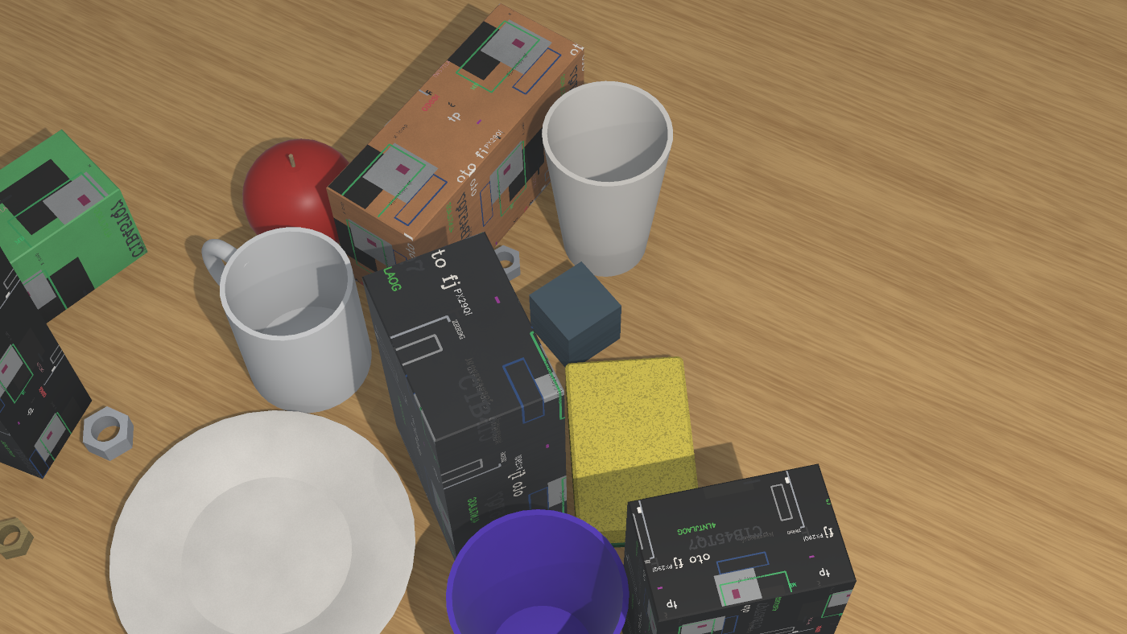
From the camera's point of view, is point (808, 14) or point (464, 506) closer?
point (464, 506)

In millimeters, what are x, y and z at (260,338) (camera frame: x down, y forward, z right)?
(12, 855, -167)

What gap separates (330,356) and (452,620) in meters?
0.195

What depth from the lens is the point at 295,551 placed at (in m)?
0.882

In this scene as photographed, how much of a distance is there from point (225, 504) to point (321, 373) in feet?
0.308

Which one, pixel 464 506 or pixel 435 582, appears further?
pixel 435 582

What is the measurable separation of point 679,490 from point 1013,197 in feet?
1.032

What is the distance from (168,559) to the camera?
2.877 ft

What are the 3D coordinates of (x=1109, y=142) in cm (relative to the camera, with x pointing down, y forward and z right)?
(-11.5, 102.5, 36.1)

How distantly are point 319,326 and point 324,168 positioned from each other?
12.8 cm

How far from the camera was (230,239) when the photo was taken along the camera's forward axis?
3.262ft

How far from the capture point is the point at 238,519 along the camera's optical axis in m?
0.892

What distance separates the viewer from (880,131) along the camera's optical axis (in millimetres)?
1032

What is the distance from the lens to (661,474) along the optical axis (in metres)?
0.877

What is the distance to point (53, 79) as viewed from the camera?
41.81 inches

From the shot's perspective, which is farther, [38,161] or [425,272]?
[38,161]

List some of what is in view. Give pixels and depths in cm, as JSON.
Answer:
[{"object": "sponge", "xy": [627, 437], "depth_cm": 88.9}]

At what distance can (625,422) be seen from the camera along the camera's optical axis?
0.893 meters
